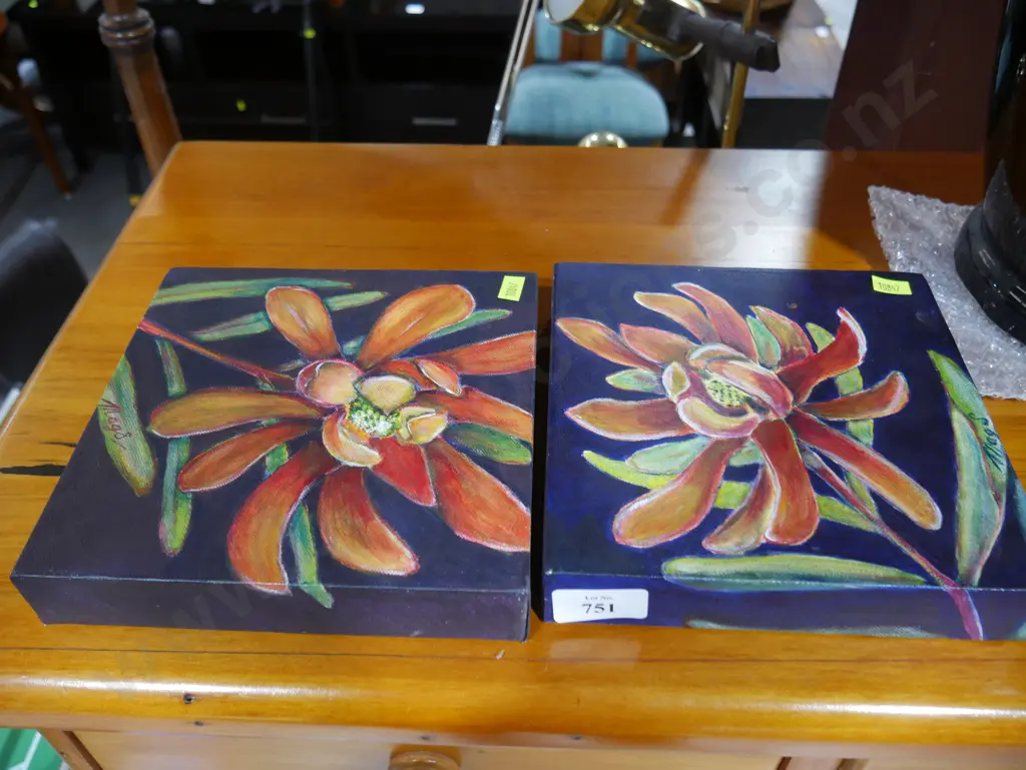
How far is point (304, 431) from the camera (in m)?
0.387
